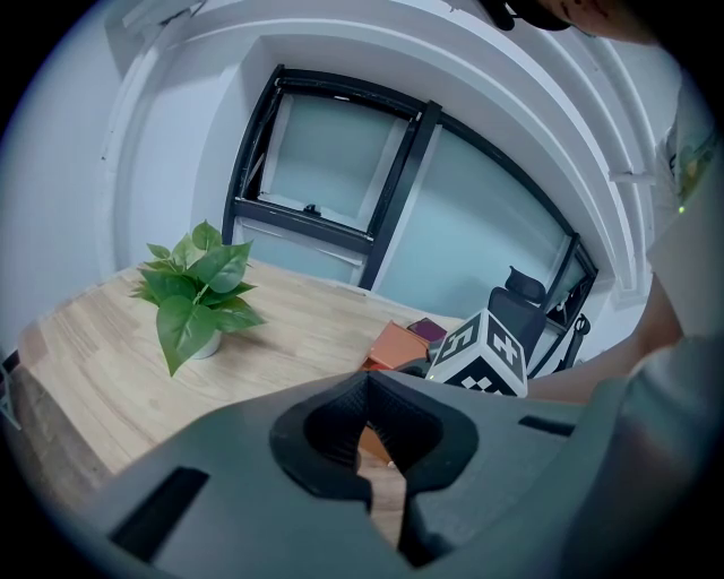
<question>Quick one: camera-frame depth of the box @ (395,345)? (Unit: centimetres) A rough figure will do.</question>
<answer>33 centimetres</answer>
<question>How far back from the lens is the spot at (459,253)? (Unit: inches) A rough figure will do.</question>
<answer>41 inches</answer>
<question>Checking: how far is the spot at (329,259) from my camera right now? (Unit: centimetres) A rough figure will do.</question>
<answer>102 centimetres</answer>
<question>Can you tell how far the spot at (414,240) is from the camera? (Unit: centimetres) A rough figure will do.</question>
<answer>100 centimetres</answer>
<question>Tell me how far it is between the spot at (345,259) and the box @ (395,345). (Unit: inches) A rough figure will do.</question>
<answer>30 inches</answer>
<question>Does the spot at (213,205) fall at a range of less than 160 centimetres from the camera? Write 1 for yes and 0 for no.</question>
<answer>1</answer>
